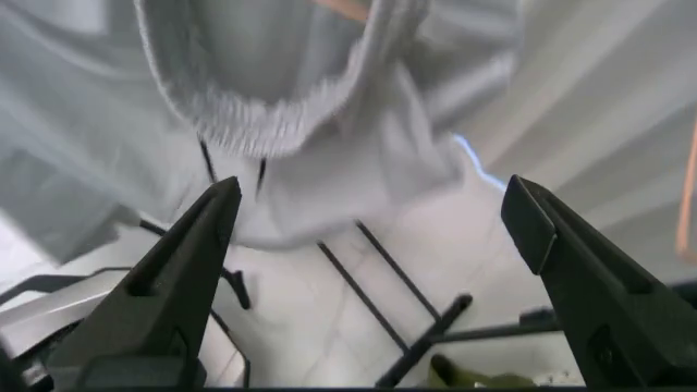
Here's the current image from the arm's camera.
The estimated depth of point (506, 313) from the camera is 116.7 centimeters.
From point (210, 344) to point (506, 313) it is 92.9 centimeters.
From the viewpoint of this photo, point (540, 81) is 103.8 centimeters away.
Seen from the camera, point (210, 344) lies at a depth of 74.4 centimeters.
The z-distance from the camera to point (489, 353) is 110.1 centimeters.
Point (399, 229) lies at roughly 120.8 centimeters from the camera.
The depth of point (455, 319) is 110.4 centimeters.
